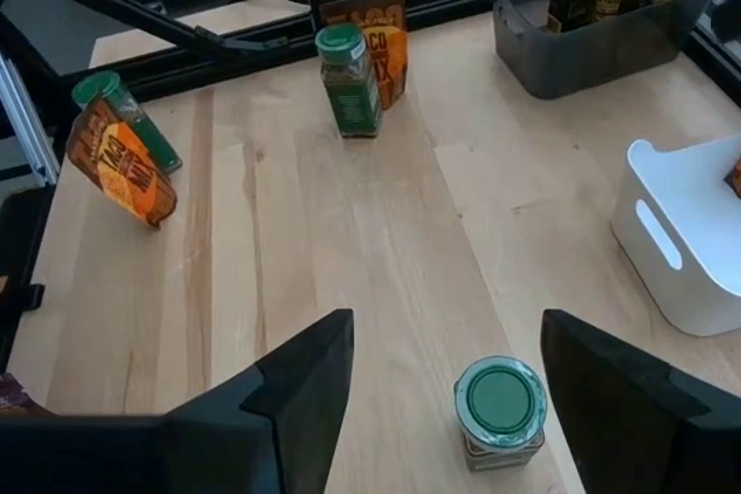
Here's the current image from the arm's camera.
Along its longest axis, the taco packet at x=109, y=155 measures 0.12 m.
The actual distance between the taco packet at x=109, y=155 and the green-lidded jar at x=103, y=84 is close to 0.07 m.
